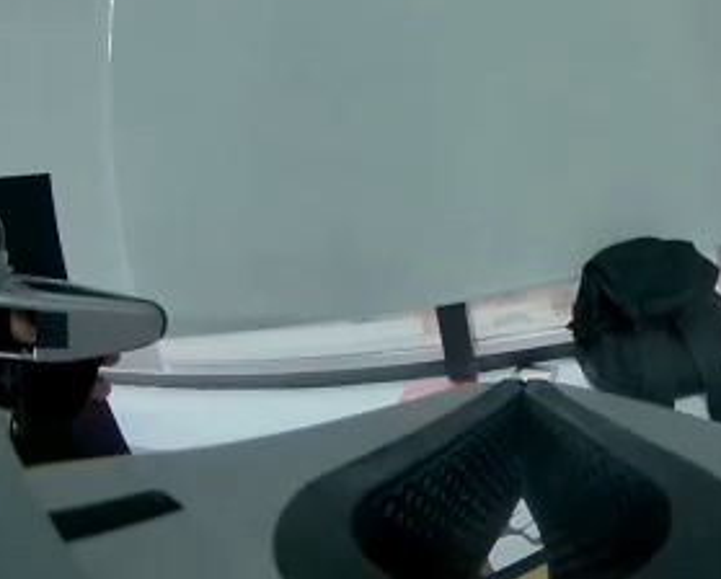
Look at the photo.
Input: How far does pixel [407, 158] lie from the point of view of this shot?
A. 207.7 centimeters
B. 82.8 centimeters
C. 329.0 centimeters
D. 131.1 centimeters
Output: B. 82.8 centimeters
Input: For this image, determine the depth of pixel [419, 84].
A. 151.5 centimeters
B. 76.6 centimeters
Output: B. 76.6 centimeters
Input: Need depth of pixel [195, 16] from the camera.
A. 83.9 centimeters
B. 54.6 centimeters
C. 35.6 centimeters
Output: A. 83.9 centimeters
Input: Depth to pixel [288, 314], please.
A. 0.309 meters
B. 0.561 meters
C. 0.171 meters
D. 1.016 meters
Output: D. 1.016 meters
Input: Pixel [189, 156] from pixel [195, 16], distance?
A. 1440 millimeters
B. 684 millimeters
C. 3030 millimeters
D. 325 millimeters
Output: D. 325 millimeters
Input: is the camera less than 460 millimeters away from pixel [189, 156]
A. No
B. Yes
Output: A. No
